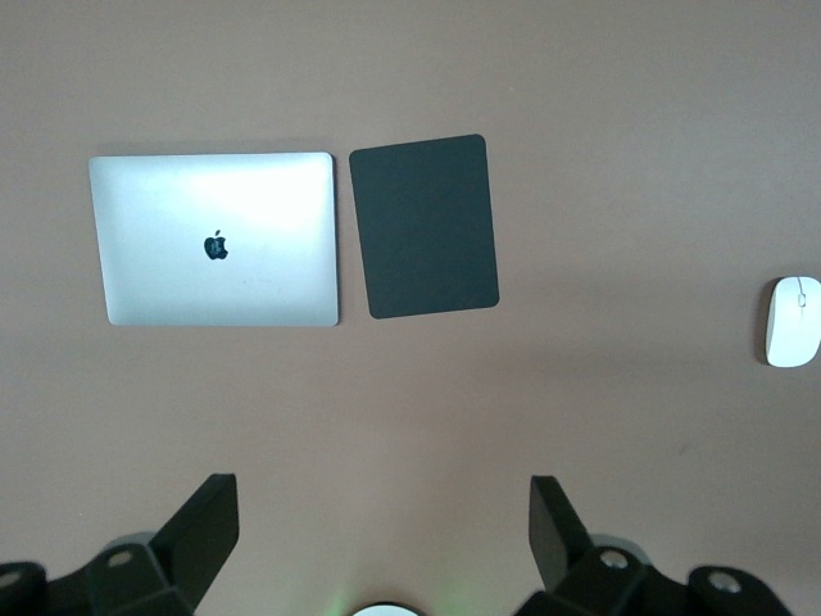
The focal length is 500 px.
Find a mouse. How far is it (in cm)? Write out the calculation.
Pixel: (793, 324)
Endpoints: (793, 277), (793, 366)
Apparent size = 366 - 277 = 89 px
Real size ≈ 11.0 cm
Distance = focal length · real size / apparent size = 500 · 11.0 / 89 = 61.8 cm
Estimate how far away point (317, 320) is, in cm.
63.4
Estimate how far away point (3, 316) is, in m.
0.66
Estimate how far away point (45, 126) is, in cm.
60.9
